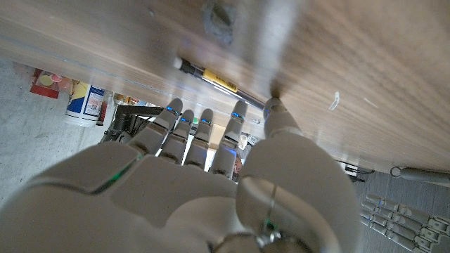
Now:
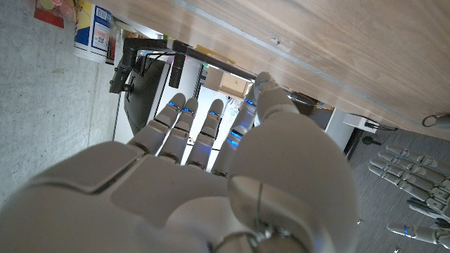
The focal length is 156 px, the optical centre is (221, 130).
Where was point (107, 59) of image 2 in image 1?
[97, 121]
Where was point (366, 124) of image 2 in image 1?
[346, 168]
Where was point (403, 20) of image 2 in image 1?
[348, 126]
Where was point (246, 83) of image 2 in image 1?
hidden
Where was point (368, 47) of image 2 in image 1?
[329, 132]
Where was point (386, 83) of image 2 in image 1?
[351, 148]
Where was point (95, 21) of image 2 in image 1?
[91, 91]
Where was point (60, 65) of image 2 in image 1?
[46, 129]
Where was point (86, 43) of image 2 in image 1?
[79, 111]
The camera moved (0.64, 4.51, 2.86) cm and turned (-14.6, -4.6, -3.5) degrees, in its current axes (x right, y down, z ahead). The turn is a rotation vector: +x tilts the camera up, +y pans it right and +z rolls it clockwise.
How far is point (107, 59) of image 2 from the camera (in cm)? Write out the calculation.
In image 1: (97, 121)
Lens distortion: small, but non-square pixels can throw off triangulation
Estimated depth ≈ 81.2 cm
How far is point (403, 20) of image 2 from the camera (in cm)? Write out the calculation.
In image 1: (348, 126)
Lens distortion: small, but non-square pixels can throw off triangulation
Estimated depth ≈ 12.6 cm
